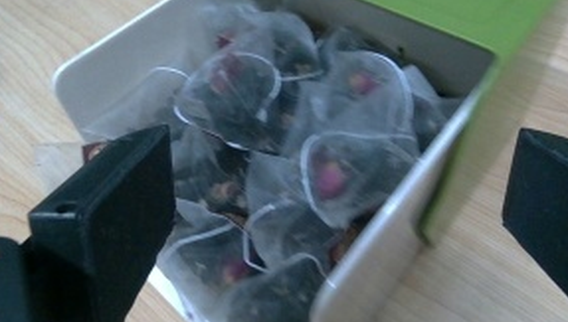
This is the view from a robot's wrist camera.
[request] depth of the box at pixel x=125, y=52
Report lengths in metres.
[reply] The camera is 0.181 metres from the box at pixel x=125, y=52.
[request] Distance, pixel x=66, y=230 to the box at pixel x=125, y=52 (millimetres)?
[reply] Close to 136 millimetres.
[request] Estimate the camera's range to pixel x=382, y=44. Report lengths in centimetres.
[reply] Depth: 20.4 centimetres.
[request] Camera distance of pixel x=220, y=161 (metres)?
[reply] Somewhere near 0.172 metres.
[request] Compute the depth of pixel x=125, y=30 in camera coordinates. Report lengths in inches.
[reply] 7.0 inches.
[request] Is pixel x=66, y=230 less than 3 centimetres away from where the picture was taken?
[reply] no
